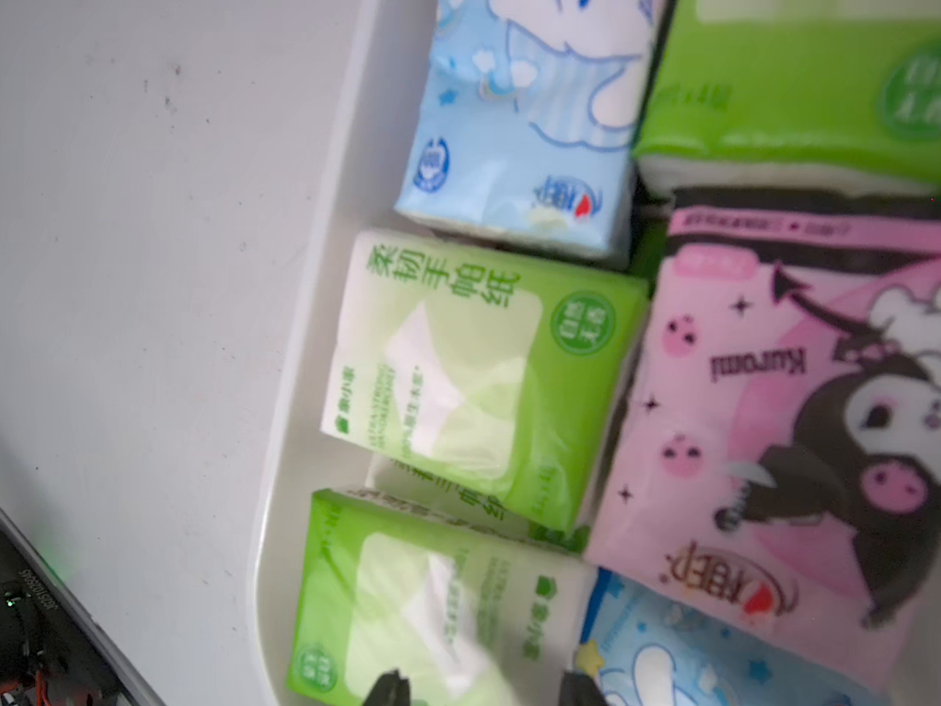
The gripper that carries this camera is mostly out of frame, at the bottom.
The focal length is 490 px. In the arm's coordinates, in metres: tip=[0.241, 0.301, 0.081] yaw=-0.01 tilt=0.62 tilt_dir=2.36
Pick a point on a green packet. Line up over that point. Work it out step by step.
Green packet: at (423, 606)
Going straight down, the gripper lands at: (501, 668)
Offset right in the picture ≈ -0.019 m
Offset up in the picture ≈ 0.010 m
Picture right, in the arm's axes = (cos(yaw), sin(yaw)) = (cos(-0.01), sin(-0.01)) = (1.000, -0.010)
Picture up, in the arm's axes = (-sin(yaw), cos(yaw)) = (0.010, 1.000)
Move = offset right × picture right + offset up × picture up = -0.019 × (1.000, -0.010) + 0.010 × (0.010, 1.000) = (-0.019, 0.010) m
New position = tip + move = (0.241, 0.301) + (-0.019, 0.010) = (0.222, 0.311) m
Length of the move = √((-0.019)² + 0.010²) = 0.021 m
Lined up already (within 0.02 m)? 0.021 ≥ 0.02, so no
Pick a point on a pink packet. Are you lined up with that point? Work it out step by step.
Pink packet: at (833, 410)
Going straight down, the gripper lands at: (501, 668)
Offset right in the picture ≈ 0.056 m
Offset up in the picture ≈ 0.054 m
Picture right, in the arm's axes = (cos(yaw), sin(yaw)) = (cos(-0.01), sin(-0.01)) = (1.000, -0.010)
Picture up, in the arm's axes = (-sin(yaw), cos(yaw)) = (0.010, 1.000)
Move = offset right × picture right + offset up × picture up = 0.056 × (1.000, -0.010) + 0.054 × (0.010, 1.000) = (0.057, 0.053) m
New position = tip + move = (0.241, 0.301) + (0.057, 0.053) = (0.298, 0.354) m
Length of the move = √(0.057² + 0.053²) = 0.078 m
Lined up (within 0.02 m)? 0.078 ≥ 0.02, so no
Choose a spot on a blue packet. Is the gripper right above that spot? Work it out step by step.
Blue packet: at (516, 113)
Going straight down, the gripper lands at: (501, 668)
Offset right in the picture ≈ 0.003 m
Offset up in the picture ≈ 0.108 m
Picture right, in the arm's axes = (cos(yaw), sin(yaw)) = (cos(-0.01), sin(-0.01)) = (1.000, -0.010)
Picture up, in the arm's axes = (-sin(yaw), cos(yaw)) = (0.010, 1.000)
Move = offset right × picture right + offset up × picture up = 0.003 × (1.000, -0.010) + 0.108 × (0.010, 1.000) = (0.004, 0.108) m
New position = tip + move = (0.241, 0.301) + (0.004, 0.108) = (0.245, 0.409) m
Length of the move = √(0.004² + 0.108²) = 0.108 m
Lined up (within 0.02 m)? 0.108 ≥ 0.02, so no
